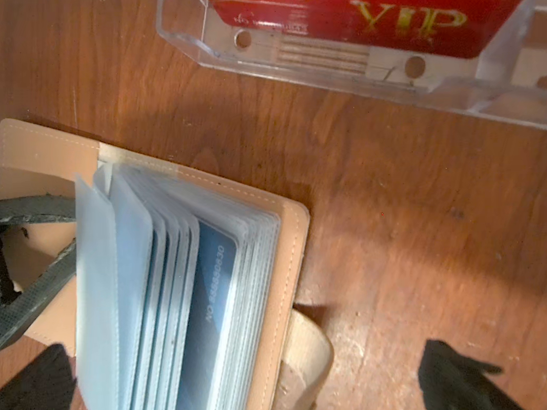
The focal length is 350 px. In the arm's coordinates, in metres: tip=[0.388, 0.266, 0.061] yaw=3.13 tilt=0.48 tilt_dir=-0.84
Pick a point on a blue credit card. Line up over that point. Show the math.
Blue credit card: at (215, 256)
Where the gripper would land: (288, 293)
Error right in the image ~ -0.020 m
Error up in the image ~ 0.018 m
Image right, in the arm's axes = (cos(yaw), sin(yaw)) = (cos(3.13), sin(3.13)) = (-1.000, 0.012)
Image up, in the arm's axes = (-sin(yaw), cos(yaw)) = (-0.012, -1.000)
Move = error right * image right + error up * image up = -0.020 * (-1.000, 0.012) + 0.018 * (-0.012, -1.000) = (0.020, -0.018) m
Target = tip + move = (0.388, 0.266) + (0.020, -0.018) = (0.408, 0.248) m
Distance to move = sqrt(0.020**2 + (-0.018)**2) = 0.027 m
Lined up before moving (within 0.02 m)? 0.027 >= 0.02, so no
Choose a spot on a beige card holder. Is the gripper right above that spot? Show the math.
Beige card holder: at (42, 156)
Where the gripper would land: (288, 293)
Error right in the image ~ -0.129 m
Error up in the image ~ 0.043 m
Image right, in the arm's axes = (cos(yaw), sin(yaw)) = (cos(3.13), sin(3.13)) = (-1.000, 0.012)
Image up, in the arm's axes = (-sin(yaw), cos(yaw)) = (-0.012, -1.000)
Move = error right * image right + error up * image up = -0.129 * (-1.000, 0.012) + 0.043 * (-0.012, -1.000) = (0.128, -0.045) m
Target = tip + move = (0.388, 0.266) + (0.128, -0.045) = (0.516, 0.221) m
Distance to move = sqrt(0.128**2 + (-0.045)**2) = 0.136 m
Lined up (within 0.02 m)? 0.136 >= 0.02, so no
